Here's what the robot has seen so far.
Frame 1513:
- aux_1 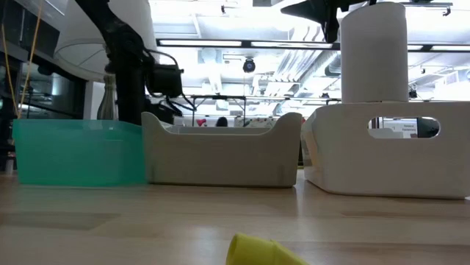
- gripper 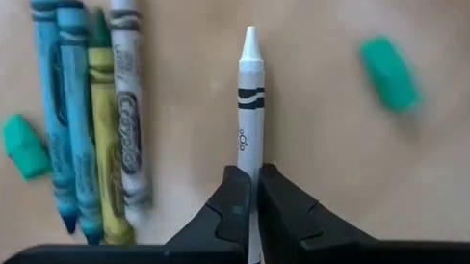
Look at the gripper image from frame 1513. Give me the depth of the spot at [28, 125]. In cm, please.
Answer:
10.5
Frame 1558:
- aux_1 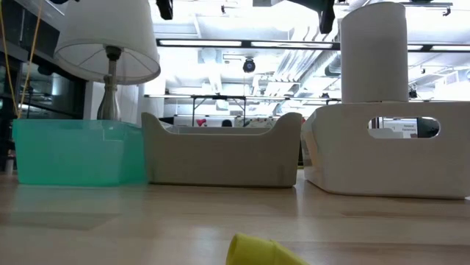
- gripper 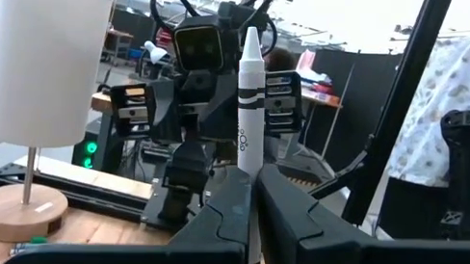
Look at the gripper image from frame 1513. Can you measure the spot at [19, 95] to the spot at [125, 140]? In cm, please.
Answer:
4.1
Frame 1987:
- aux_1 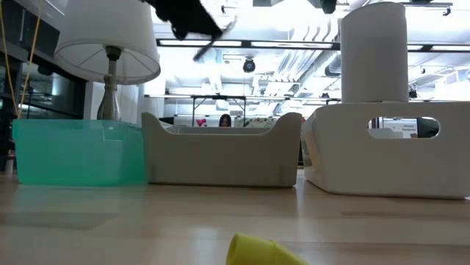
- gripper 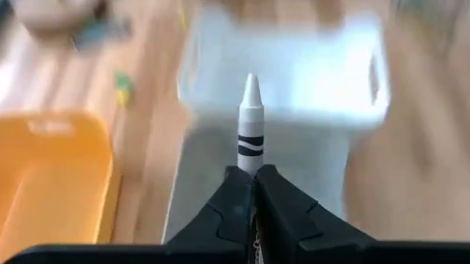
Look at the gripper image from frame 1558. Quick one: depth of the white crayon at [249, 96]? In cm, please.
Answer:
9.8
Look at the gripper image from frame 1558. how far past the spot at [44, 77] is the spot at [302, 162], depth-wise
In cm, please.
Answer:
357.1
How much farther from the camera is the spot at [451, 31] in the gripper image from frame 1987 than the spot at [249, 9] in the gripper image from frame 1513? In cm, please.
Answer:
34.2
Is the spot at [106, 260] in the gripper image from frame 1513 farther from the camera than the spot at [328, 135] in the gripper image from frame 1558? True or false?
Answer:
false
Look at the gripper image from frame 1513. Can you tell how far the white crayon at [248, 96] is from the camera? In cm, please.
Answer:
9.6
